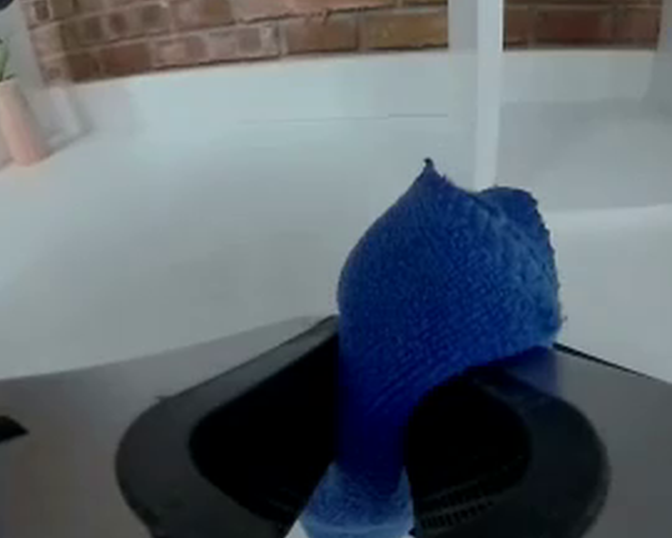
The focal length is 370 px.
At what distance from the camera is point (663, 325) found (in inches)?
7.51

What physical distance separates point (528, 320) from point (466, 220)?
0.03 meters

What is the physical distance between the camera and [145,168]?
0.44 meters

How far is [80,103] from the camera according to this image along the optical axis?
1.795ft

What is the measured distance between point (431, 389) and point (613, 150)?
0.35 metres

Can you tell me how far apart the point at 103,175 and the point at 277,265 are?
1.027 feet

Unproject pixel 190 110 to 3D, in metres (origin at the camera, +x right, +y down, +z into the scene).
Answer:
(-0.220, -0.219, 0.509)

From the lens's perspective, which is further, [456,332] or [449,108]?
[449,108]

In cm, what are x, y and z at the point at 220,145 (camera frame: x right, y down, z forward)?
(-14.9, -14.8, 45.4)

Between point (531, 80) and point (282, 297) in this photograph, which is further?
point (531, 80)

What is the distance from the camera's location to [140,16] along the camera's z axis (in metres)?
0.50

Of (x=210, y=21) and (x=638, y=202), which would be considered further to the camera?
(x=210, y=21)

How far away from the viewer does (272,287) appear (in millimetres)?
273

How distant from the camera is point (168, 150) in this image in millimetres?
467

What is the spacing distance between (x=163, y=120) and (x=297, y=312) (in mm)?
442

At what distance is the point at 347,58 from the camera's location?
413mm

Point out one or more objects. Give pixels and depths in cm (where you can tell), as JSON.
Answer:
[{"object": "blue cloth", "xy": [441, 305], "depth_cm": 7.8}, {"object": "vase", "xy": [16, 115]}]

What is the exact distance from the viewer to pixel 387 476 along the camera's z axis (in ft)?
0.36
